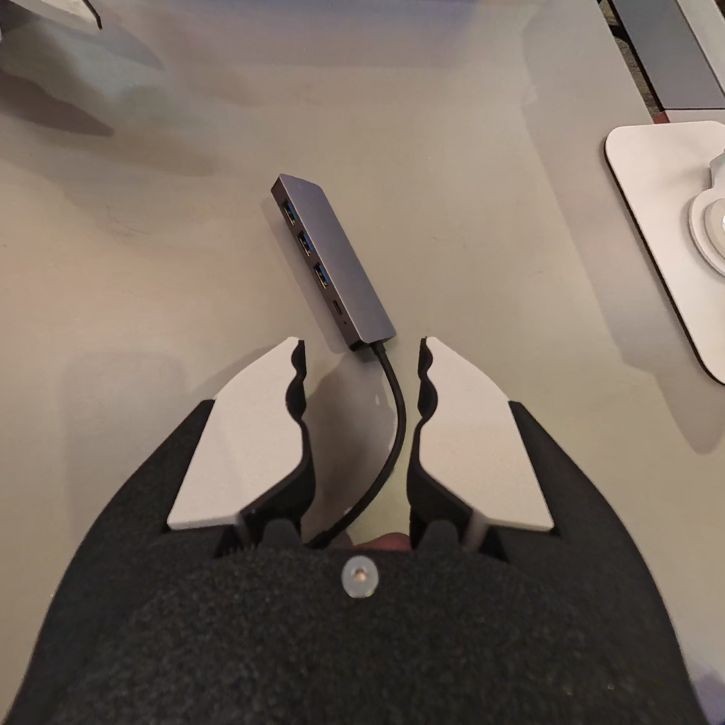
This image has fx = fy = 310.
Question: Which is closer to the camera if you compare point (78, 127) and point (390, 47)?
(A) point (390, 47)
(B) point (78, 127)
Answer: (B) point (78, 127)

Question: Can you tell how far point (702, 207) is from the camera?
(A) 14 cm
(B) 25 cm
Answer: (B) 25 cm

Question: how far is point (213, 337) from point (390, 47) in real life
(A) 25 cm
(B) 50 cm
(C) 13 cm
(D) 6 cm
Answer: (A) 25 cm

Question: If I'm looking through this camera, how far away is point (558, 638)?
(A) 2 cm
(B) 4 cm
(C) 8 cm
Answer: (B) 4 cm

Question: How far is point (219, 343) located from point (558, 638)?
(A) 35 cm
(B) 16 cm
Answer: (B) 16 cm

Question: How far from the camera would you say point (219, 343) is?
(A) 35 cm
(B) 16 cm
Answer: (B) 16 cm

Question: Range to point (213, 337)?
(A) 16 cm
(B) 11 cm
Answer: (A) 16 cm

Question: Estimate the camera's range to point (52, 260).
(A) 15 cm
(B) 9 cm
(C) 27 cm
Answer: (A) 15 cm

